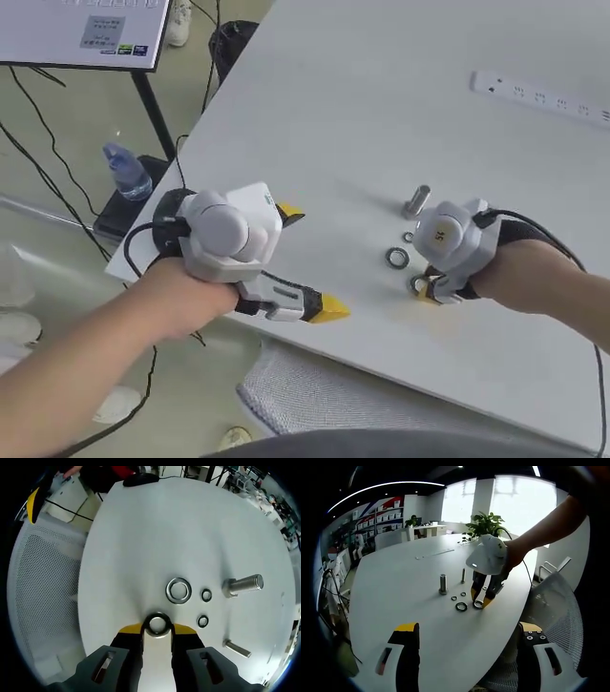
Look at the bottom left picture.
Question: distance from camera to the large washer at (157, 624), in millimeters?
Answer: 121 millimeters

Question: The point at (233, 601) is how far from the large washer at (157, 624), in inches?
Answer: 4.9 inches

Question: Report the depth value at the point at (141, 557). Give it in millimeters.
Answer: 139 millimeters

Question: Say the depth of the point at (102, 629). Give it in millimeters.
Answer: 123 millimeters

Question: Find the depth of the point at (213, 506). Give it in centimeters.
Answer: 15.9 centimeters

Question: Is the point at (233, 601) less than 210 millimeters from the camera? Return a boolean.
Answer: true

